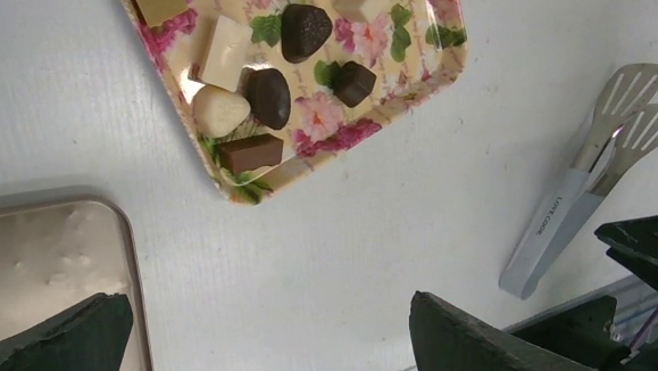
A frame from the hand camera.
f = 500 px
Operator: What is the current distance between the fingertips and the dark chocolate seen at 305,22? No need to be exact.
Robot: About 20 centimetres from the dark chocolate seen at 305,22.
